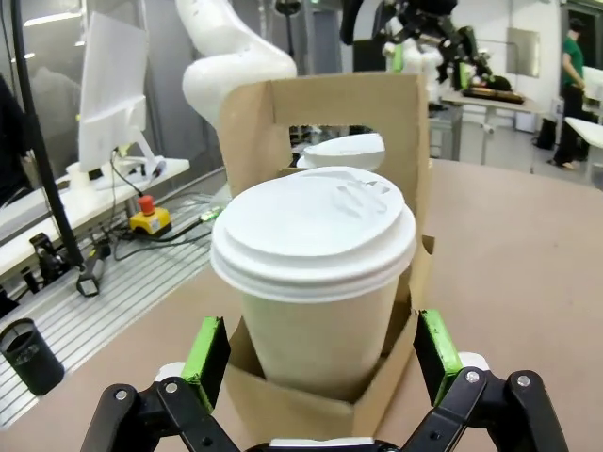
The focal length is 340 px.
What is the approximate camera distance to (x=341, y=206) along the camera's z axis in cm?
13.2

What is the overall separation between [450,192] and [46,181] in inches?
27.25

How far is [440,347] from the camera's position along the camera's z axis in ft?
0.347

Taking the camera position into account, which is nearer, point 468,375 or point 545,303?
point 468,375

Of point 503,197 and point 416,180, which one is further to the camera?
point 503,197

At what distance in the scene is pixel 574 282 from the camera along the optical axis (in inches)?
12.34

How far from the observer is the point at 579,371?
21.3 cm

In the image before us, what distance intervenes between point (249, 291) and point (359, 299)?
0.040 m

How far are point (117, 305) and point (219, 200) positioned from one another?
33.8 centimetres

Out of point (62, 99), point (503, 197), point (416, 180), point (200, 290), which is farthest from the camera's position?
point (62, 99)

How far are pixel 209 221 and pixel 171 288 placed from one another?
198 mm

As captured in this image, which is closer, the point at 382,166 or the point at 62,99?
the point at 382,166

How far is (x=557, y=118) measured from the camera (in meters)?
3.682

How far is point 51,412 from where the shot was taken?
0.226 metres

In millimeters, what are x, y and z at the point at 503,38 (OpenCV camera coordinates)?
(3398, -3287, 4378)

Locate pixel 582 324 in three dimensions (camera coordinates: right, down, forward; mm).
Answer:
(289, 93, 258)

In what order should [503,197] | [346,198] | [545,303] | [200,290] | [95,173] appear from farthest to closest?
[95,173] → [503,197] → [200,290] → [545,303] → [346,198]

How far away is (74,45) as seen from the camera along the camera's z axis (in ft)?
6.766

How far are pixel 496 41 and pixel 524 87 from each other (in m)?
0.905

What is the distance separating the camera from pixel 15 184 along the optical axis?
3.331 feet

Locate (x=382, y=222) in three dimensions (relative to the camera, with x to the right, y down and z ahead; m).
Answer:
(0.029, -0.004, 0.121)

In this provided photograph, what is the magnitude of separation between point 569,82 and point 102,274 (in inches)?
173.24

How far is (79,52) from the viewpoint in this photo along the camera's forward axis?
6.978ft
